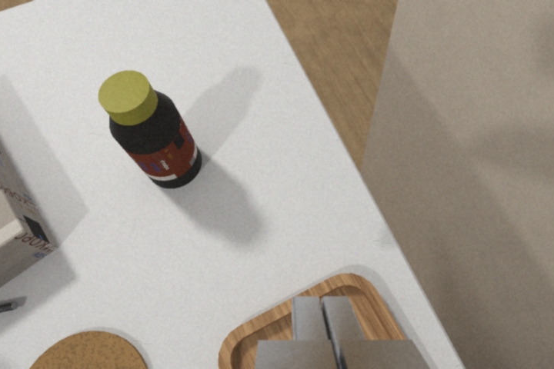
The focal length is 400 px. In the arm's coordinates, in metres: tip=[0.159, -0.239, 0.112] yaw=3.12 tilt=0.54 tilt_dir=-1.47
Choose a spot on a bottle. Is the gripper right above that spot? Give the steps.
Bottle: at (150, 129)
Where the gripper would land: (319, 331)
Error right in the image ≈ -0.097 m
Error up in the image ≈ 0.110 m
Image right, in the arm's axes = (cos(yaw), sin(yaw)) = (cos(3.12), sin(3.12)) = (-1.000, 0.022)
Image up, in the arm's axes = (-sin(yaw), cos(yaw)) = (-0.022, -1.000)
Move = error right × image right + error up × image up = -0.097 × (-1.000, 0.022) + 0.110 × (-0.022, -1.000) = (0.095, -0.112) m
Goal = tip + move = (0.159, -0.239) + (0.095, -0.112) = (0.254, -0.351) m
Length of the move = √(0.095² + (-0.112)²) = 0.147 m
Lined up (within 0.02 m)? 0.147 ≥ 0.02, so no
